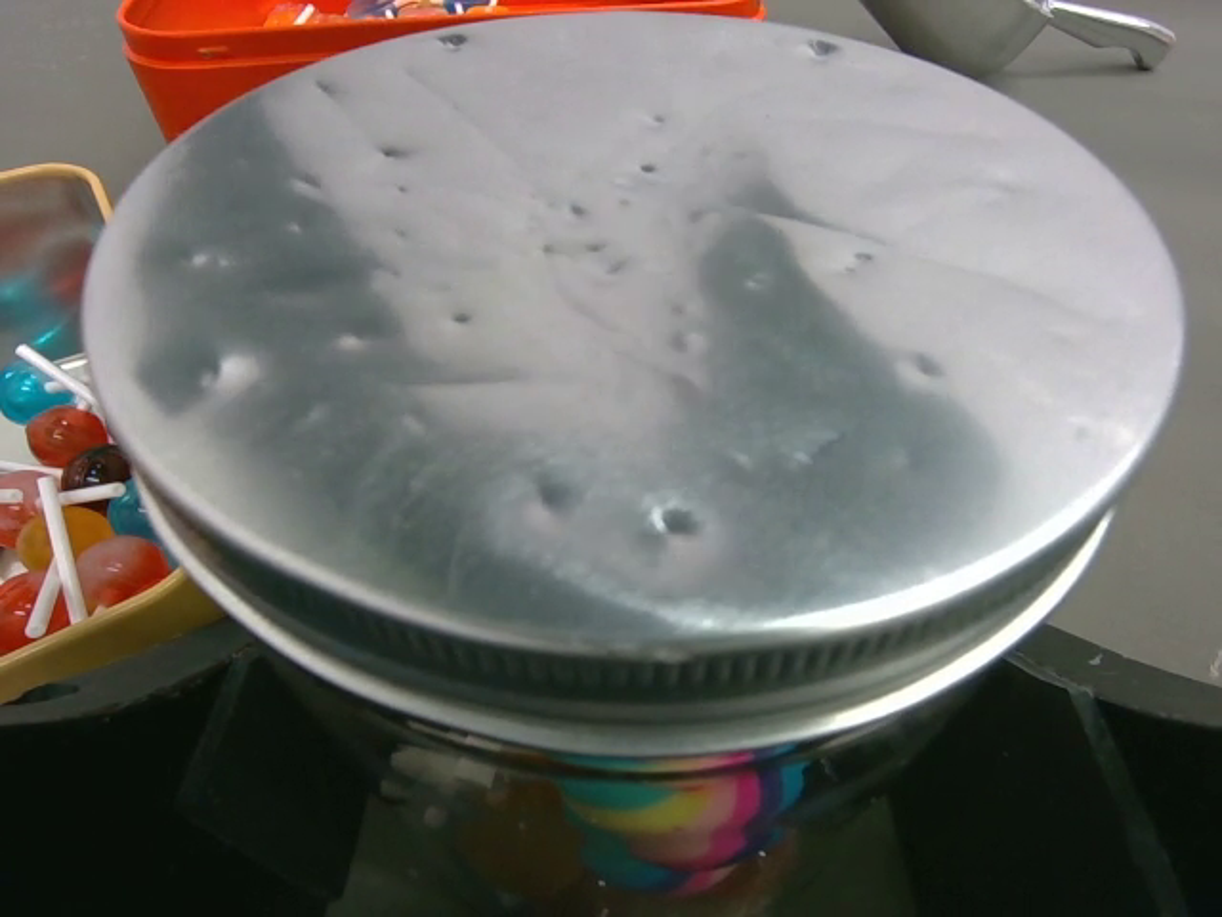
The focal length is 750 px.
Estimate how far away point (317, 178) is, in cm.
6.1
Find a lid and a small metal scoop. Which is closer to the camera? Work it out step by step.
Lid: at (707, 381), depth ≈ 4.9 cm
Small metal scoop: at (969, 37), depth ≈ 29.7 cm
Compare the depths: 4.9 < 29.7
Answer: lid
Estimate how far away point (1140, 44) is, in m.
0.313
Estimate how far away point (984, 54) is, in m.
0.302
